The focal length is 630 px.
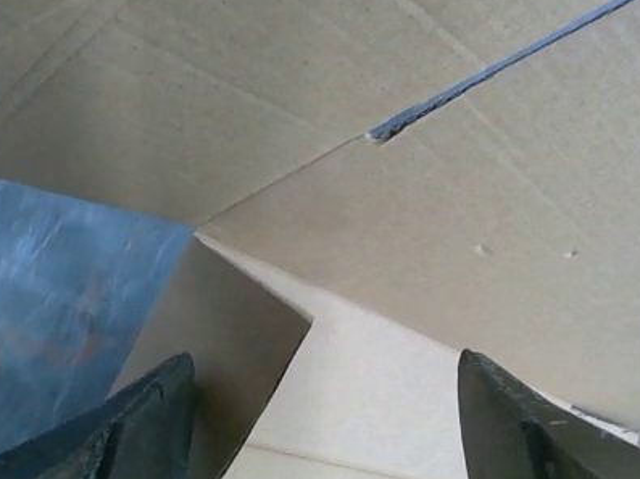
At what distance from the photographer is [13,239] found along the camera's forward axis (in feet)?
0.660

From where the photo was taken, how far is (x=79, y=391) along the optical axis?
0.663ft

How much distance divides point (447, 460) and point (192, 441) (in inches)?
6.97

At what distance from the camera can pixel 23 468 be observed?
8.2cm

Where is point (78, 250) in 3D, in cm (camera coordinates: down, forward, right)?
(0.4, 21.2, -8.0)

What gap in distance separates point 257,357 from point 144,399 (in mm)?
32

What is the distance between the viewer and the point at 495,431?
4.76 inches

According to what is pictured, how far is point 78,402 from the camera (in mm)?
201

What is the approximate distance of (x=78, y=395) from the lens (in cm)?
20.1

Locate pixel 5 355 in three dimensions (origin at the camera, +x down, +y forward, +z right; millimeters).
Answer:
(36, 192, -96)

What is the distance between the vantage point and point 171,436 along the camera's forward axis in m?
0.130

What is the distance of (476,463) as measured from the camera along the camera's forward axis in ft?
0.455

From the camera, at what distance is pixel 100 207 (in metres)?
0.220

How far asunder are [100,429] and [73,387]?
115 mm

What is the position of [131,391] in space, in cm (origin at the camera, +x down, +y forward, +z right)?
(2.9, 11.8, -3.6)
